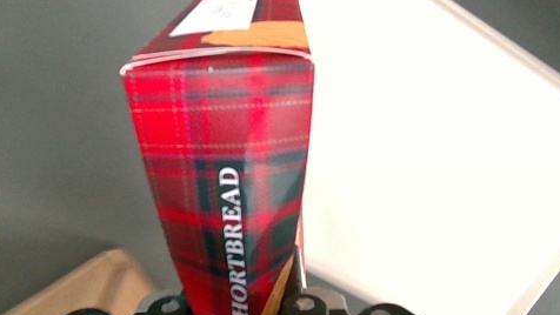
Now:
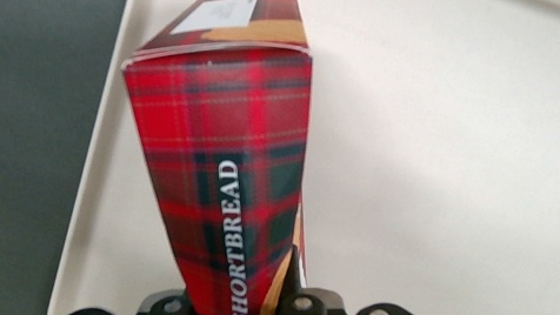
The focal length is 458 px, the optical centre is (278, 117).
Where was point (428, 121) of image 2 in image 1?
[420, 109]
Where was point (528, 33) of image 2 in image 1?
[494, 72]
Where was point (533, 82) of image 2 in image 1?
[488, 103]
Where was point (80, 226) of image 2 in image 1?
hidden
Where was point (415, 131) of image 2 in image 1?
[410, 113]
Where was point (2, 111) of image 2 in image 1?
hidden
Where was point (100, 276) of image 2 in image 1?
hidden
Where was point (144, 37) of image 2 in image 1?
hidden
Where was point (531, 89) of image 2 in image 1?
[486, 107]
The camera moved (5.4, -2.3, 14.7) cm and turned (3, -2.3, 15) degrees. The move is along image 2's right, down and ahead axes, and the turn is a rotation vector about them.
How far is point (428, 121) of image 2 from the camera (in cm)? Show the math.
In image 1: (420, 109)
Lens distortion: small
With the camera's turn undone = (420, 109) rotated by (-3, 2.3, -15) degrees = (436, 93)
Disparity in y = 93 - 121 = -28 px
Pixels from centre = 93 - 117 = -24 px
Depth = (focal length * move down - pixels from centre * move ahead) / disparity = (458 * (-2.3) - (-24) * 14.7) / (-28) = (-1053.4 - (-352.8)) / (-28) = -700.6 / (-28) = 25.0 cm
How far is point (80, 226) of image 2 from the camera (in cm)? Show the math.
In image 1: hidden, so can't triangulate
Estimated depth ~ 23.9 cm
